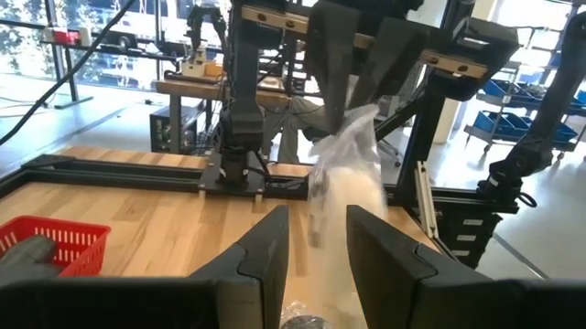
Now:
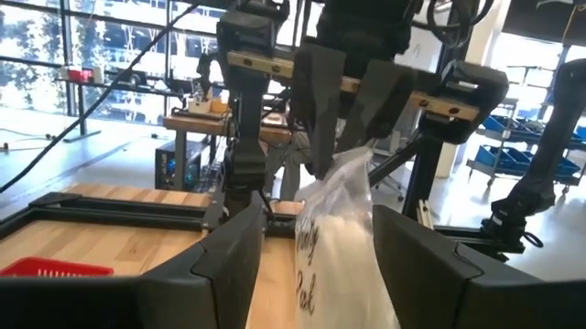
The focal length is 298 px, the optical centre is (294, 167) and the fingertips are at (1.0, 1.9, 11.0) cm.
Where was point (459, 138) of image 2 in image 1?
[465, 95]
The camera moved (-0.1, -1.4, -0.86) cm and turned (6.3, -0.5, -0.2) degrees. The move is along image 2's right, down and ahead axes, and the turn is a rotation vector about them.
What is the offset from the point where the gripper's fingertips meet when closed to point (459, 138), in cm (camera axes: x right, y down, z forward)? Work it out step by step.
In image 1: (465, 95)
Lens distortion: small
Corrected for the turn = (465, 95) rotated by (-6.3, 0.5, 0.2) degrees = (465, 129)
Parallax in y = 129 - 138 = -9 px, too small to triangulate
Depth by eye ≈ 20.9 cm
Right of the camera = (x - centre x) * depth / focal length = (459 - 294) * 20.9 / 298 = 11.6 cm
Down from the camera = (y - centre y) * depth / focal length = (138 - 167) * 20.9 / 298 = -2.0 cm
From the fingertips = (right, down, depth) - fingertips = (11.6, -2.0, 20.9) - (1.0, 1.9, 11.0) = (10.6, -3.9, 9.9) cm
Is that point where the fingertips would close? no
